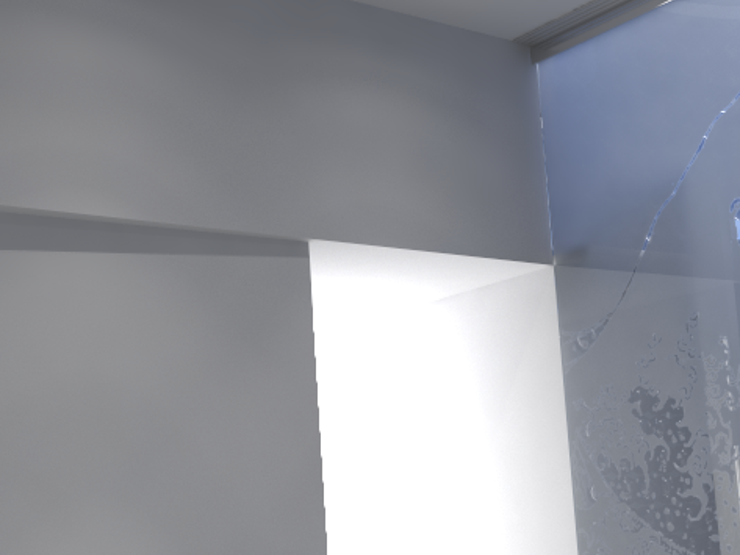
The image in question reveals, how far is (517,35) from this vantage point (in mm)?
4592

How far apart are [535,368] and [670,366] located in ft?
2.01

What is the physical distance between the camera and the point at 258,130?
392 centimetres

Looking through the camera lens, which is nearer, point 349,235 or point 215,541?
point 215,541

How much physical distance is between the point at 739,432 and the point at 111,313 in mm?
1756

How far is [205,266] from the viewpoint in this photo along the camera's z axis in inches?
149

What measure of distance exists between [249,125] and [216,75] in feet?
0.53

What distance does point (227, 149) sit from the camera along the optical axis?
12.6 feet

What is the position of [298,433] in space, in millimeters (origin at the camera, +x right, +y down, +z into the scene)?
(-199, 434, 3837)

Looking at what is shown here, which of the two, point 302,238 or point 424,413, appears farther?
point 424,413

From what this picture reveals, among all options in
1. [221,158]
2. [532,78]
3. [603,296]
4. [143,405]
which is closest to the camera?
[143,405]

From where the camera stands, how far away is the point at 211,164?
380cm

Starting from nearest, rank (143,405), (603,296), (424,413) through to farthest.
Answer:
(143,405) < (603,296) < (424,413)

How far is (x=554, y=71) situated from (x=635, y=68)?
0.37 meters

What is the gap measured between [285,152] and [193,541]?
3.70ft

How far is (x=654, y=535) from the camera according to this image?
4079 mm

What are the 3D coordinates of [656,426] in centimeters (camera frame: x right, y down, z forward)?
(86, 44, 411)

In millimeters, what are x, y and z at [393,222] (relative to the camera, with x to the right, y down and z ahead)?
(71, -161, 4160)

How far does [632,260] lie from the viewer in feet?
13.9

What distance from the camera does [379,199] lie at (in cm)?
415

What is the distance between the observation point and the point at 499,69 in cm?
457

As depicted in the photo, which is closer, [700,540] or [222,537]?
[222,537]

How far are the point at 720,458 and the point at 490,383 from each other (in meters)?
1.05
